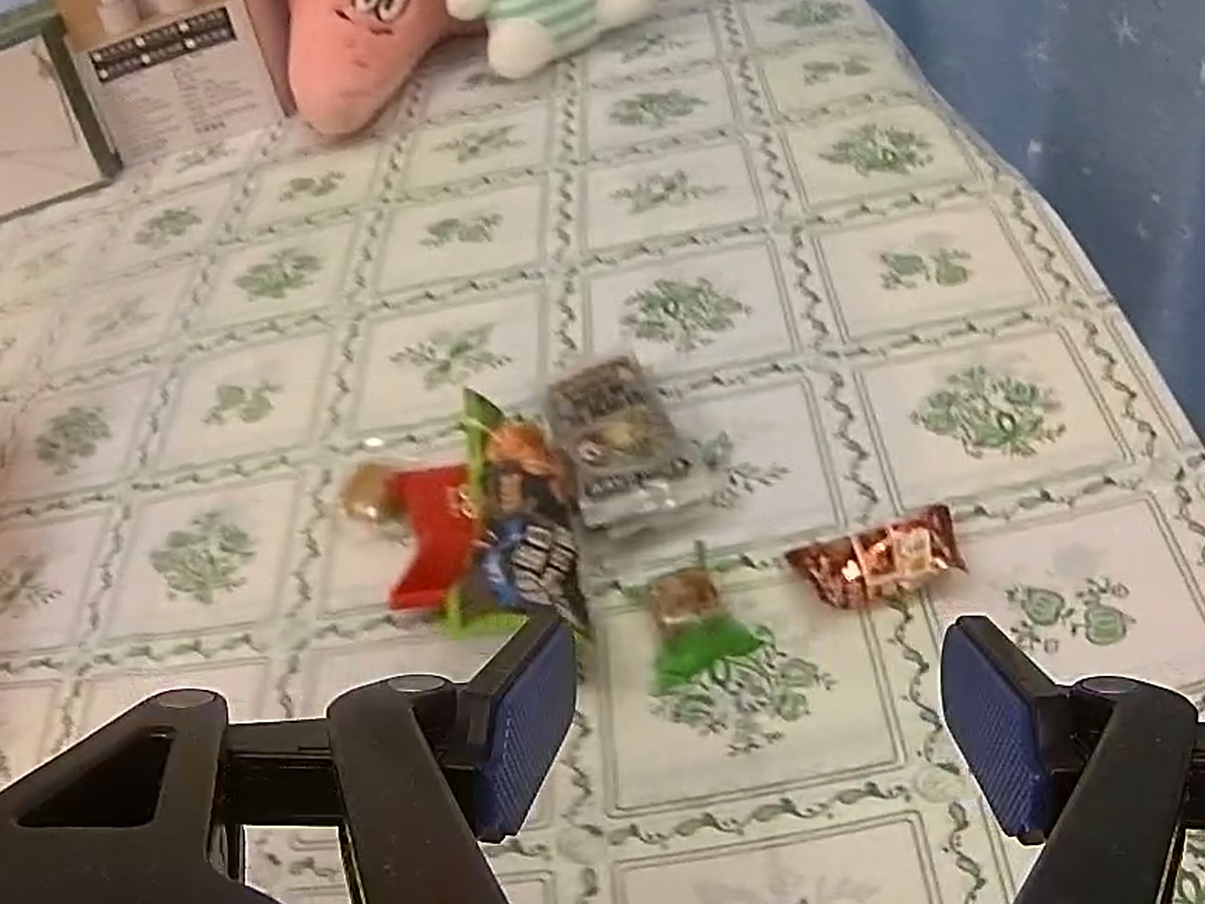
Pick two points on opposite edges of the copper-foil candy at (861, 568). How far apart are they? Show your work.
True size ≈ 4.8 cm
Endpoints: (805, 585), (957, 541)
Apparent size = √((957 − 805)² + (585 − 541)²) = 158 px
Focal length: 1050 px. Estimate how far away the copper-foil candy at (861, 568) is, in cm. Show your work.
Depth = focal length × true size ÷ apparent size = 1050 × 4.8 ÷ 158 = 31.9 cm
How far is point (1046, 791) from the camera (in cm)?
9.0
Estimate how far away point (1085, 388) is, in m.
0.37
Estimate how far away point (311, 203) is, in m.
0.54
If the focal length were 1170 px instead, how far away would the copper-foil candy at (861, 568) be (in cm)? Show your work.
Depth = focal length × true size ÷ apparent size = 1170 × 4.8 ÷ 158 = 35.5 cm
